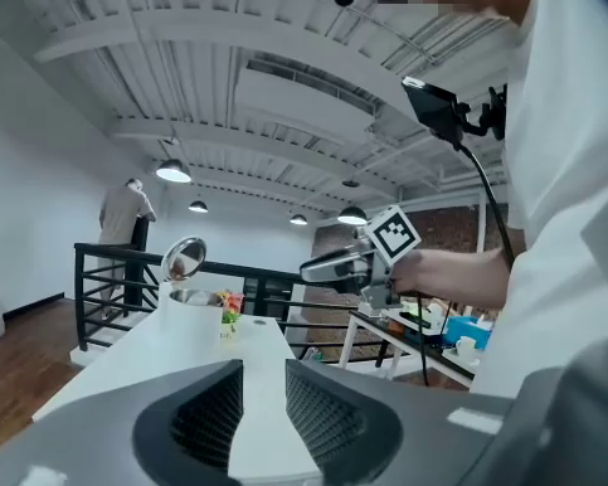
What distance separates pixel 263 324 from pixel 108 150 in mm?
3864

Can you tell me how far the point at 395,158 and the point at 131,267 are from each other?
3.782 m

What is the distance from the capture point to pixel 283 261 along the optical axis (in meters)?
5.444

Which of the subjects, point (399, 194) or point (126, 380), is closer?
point (126, 380)

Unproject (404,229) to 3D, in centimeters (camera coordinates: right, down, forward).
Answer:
(15.1, -2.2, 27.9)

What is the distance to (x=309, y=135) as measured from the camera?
286.0 cm

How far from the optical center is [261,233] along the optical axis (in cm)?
524.5

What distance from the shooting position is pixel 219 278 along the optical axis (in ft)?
16.410

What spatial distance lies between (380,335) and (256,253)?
4.382 m

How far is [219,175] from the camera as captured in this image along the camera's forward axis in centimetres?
432.3

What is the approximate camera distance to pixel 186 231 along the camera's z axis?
14.690ft

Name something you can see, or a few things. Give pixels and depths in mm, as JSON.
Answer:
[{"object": "person", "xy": [127, 217], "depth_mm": 1581}]

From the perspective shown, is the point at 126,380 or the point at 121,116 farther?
the point at 121,116

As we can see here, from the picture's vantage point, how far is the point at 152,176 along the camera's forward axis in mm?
3874

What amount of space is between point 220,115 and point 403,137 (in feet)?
8.523

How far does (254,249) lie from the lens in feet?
16.903

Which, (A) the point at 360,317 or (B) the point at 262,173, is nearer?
(A) the point at 360,317

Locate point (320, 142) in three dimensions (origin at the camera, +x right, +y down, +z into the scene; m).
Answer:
(0.303, -1.642, 3.027)
